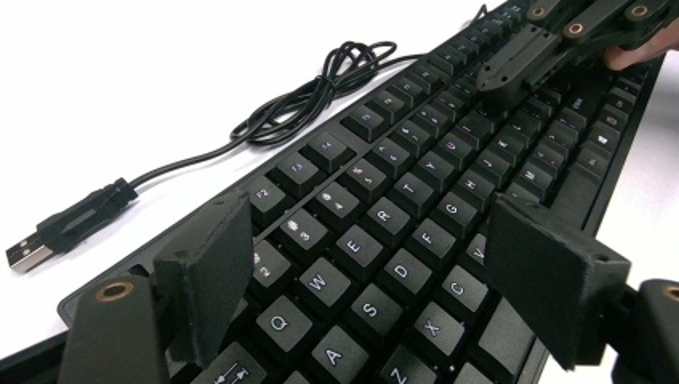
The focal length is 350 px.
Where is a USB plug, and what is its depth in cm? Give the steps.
Pixel: (69, 226)
Endpoints: (62, 211), (79, 240)
Apparent size = √((79 − 62)² + (240 − 211)²) = 34 px
Real size ≈ 1.3 cm
Distance = focal length × real size ÷ apparent size = 350 × 1.3 ÷ 34 = 13.4 cm
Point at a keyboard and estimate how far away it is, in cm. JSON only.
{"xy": [370, 308], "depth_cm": 11.4}
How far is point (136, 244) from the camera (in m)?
0.137
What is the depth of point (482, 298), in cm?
12.2
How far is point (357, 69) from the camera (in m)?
0.209
